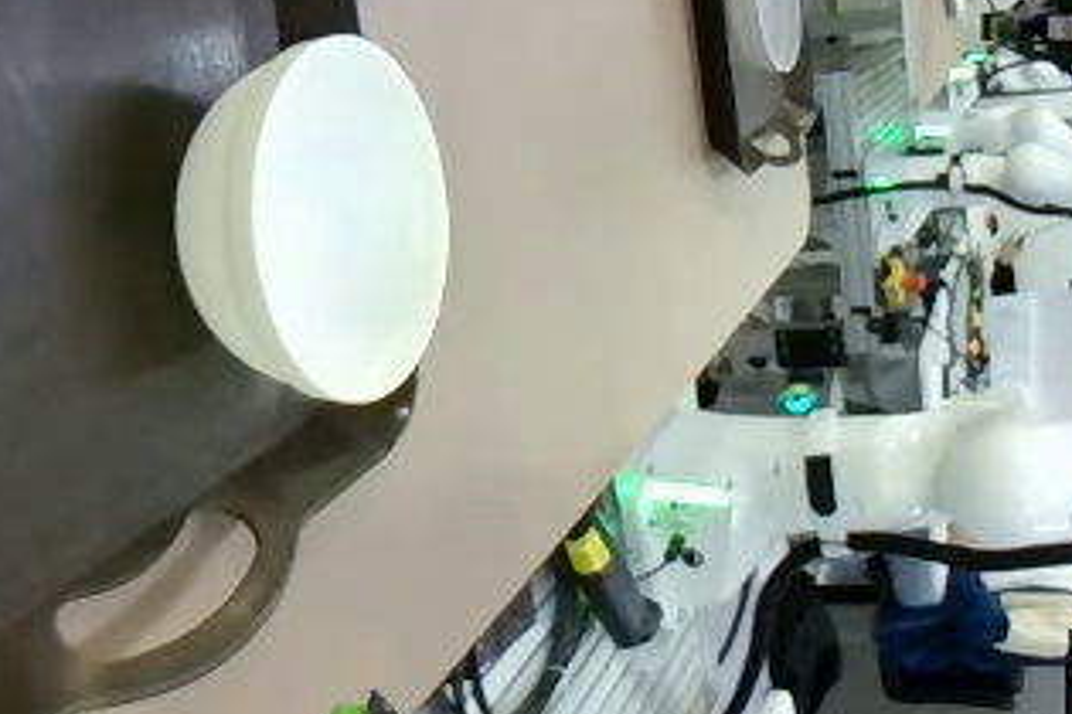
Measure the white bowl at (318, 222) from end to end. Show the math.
True size ~ 10.3 cm
Edge pixels: (311, 42), (311, 396)
Apparent size = 396 - 42 = 354 px
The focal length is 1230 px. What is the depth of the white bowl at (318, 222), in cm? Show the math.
Distance from the camera = focal length * true size / apparent size = 1230 * 10.3 / 354 = 35.8 cm
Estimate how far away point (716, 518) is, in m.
1.107
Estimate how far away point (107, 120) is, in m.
0.344
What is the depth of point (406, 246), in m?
0.402
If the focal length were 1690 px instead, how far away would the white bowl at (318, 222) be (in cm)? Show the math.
Distance from the camera = focal length * true size / apparent size = 1690 * 10.3 / 354 = 49.2 cm
